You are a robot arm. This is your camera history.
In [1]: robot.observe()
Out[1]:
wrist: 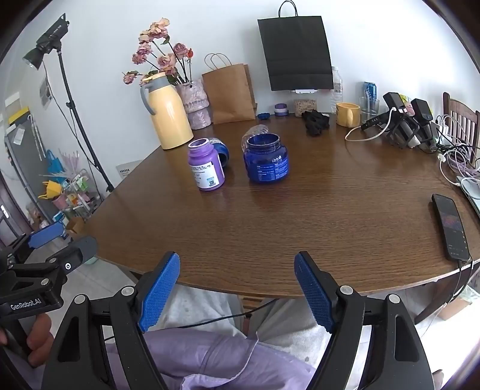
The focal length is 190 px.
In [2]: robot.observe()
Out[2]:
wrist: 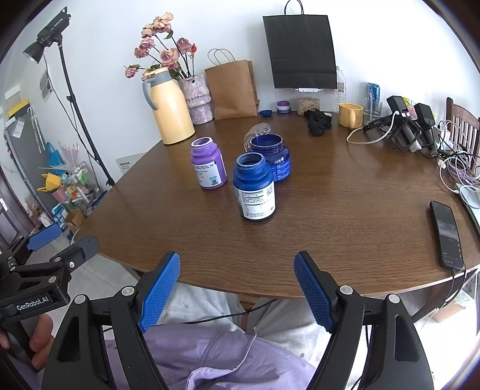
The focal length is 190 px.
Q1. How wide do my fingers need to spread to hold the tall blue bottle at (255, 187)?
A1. about 2 inches

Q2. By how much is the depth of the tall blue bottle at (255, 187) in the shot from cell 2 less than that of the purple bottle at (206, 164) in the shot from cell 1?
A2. 4 inches

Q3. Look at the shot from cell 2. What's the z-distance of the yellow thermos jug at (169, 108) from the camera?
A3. about 23 inches

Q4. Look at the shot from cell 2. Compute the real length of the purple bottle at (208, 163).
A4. about 4 inches

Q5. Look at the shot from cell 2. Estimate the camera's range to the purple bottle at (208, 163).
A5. about 14 inches

